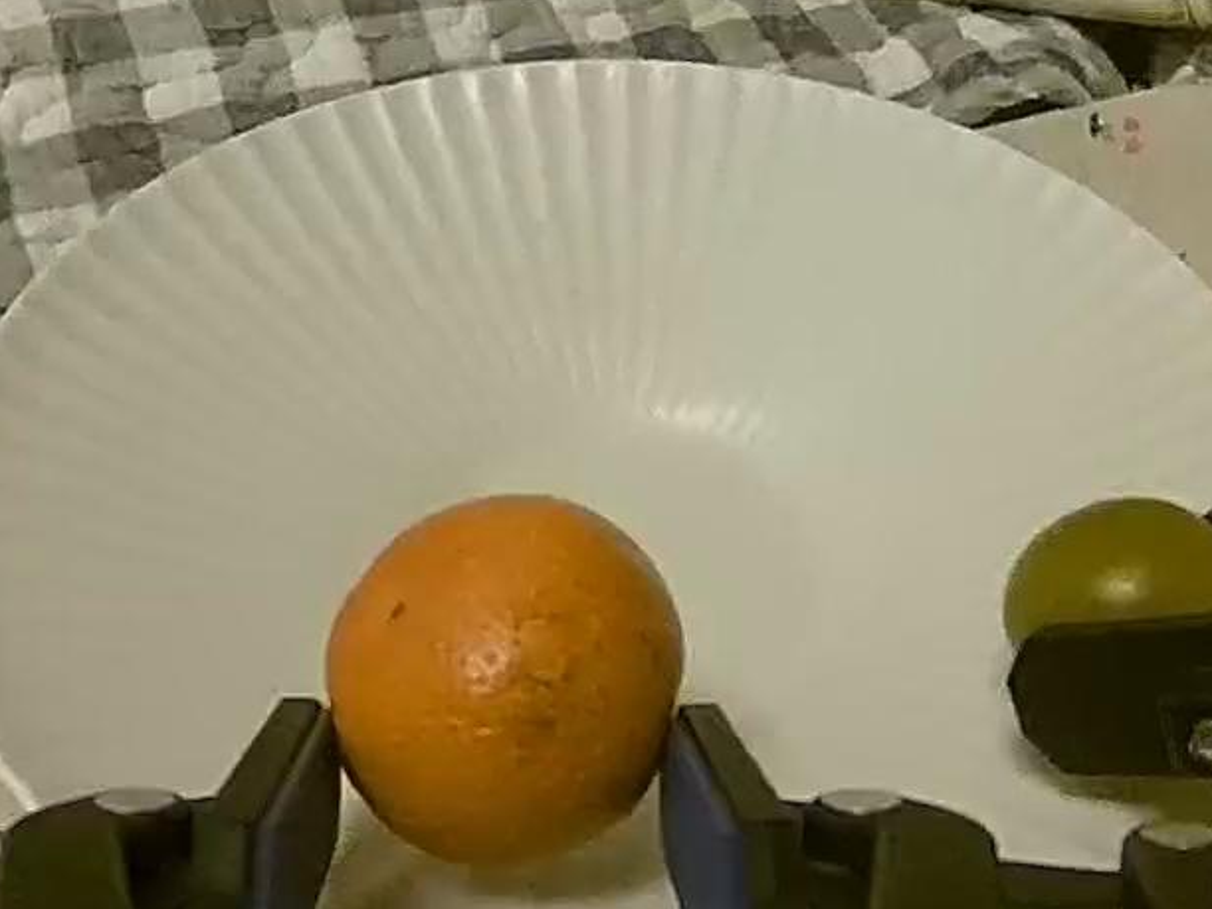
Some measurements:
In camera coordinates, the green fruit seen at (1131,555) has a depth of 170 millimetres.
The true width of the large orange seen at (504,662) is 37 millimetres.
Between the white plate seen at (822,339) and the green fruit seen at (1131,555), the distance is 106 millimetres.
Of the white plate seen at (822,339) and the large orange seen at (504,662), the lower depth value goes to the large orange.
